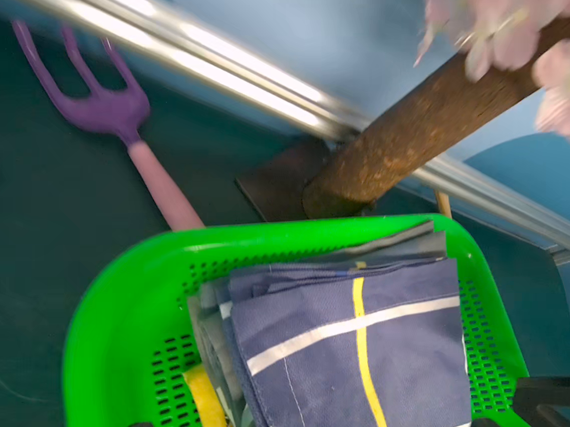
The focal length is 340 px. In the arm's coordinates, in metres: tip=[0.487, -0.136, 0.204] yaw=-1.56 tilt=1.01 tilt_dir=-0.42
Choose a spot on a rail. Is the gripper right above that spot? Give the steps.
Rail: at (203, 49)
Spot straight below the gripper: (171, 388)
Gap right in the image ≈ -0.026 m (as if seen from straight overhead; perspective puts the point's pixel right of the landing spot)
Gap up in the image ≈ 0.234 m
Image right, in the arm's axes = (cos(yaw), sin(yaw)) = (cos(-1.56), sin(-1.56)) = (0.011, -1.000)
Image up, in the arm's axes = (-sin(yaw), cos(yaw)) = (1.000, 0.011)
Move = gap right · image right + gap up · image up = -0.026 · (0.011, -1.000) + 0.234 · (1.000, 0.011) = (0.234, 0.029) m
Goal = tip + move = (0.487, -0.136) + (0.234, 0.029) = (0.721, -0.107) m
Length of the move = √(0.234² + 0.029²) = 0.236 m
Lined up (within 0.02 m)? 0.236 ≥ 0.02, so no
